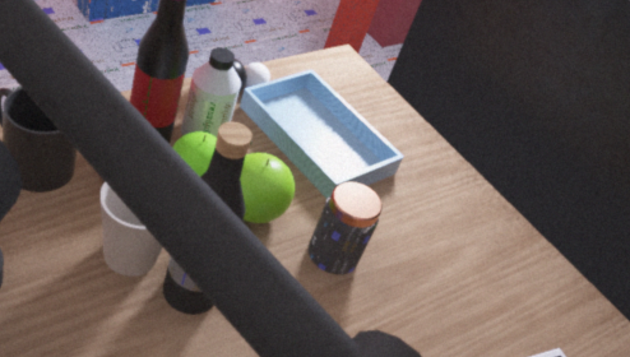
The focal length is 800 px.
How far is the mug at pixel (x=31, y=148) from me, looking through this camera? 84.4 cm
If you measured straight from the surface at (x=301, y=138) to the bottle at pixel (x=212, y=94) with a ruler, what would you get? 16.8 cm
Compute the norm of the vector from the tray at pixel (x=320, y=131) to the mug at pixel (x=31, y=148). 41.1 cm
